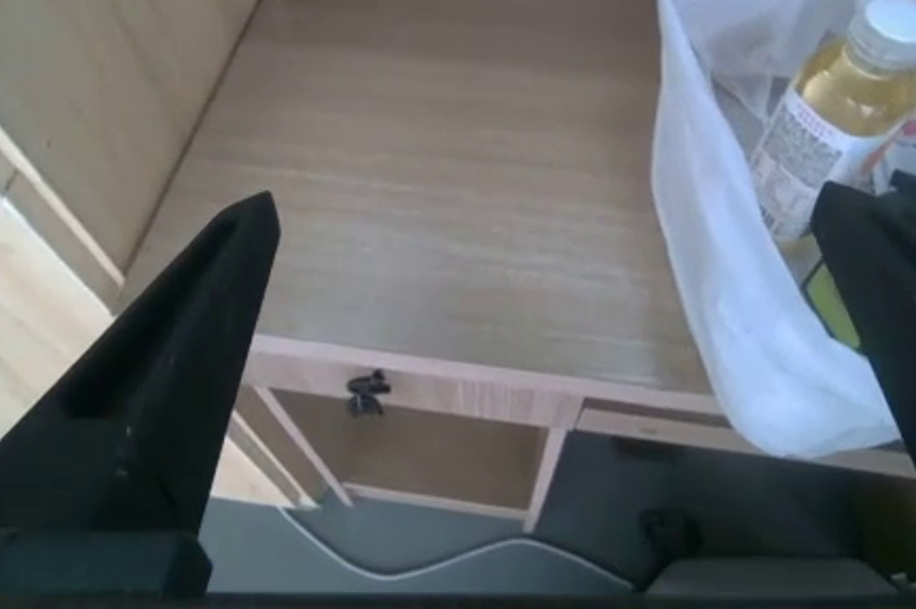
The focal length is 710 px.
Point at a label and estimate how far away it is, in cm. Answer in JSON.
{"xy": [809, 155], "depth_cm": 40.5}
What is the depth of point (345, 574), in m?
1.008
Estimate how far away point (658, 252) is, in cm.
47.7
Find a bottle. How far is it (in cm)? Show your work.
Position in the image: (855, 91)
Edges: (794, 80), (883, 147)
Size in the image = sqrt((883 - 794)^2 + (147 - 80)^2) = 111 px
Physical size: about 6.0 cm
Distance from the camera = focal length * physical size / size in the image = 710 * 6.0 / 111 = 38.4 cm
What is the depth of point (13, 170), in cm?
37.1
